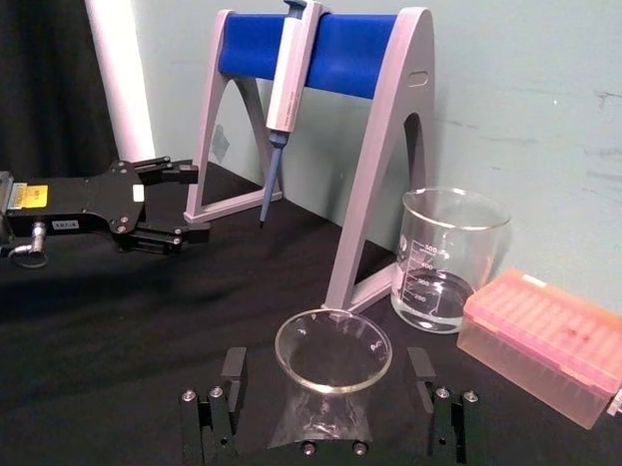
camera distance difference pixel [211, 125] vs pixel [558, 135] (inches): 7
pixel [45, 108] distance from lens (inches): 33
pixel [466, 355] camera range (inches): 14
3D dist pixel [466, 355] to pixel [494, 198] (inches): 6
which nearer pixel [494, 198] or pixel [410, 12]: pixel [410, 12]
depth of pixel [30, 418] (inches): 11
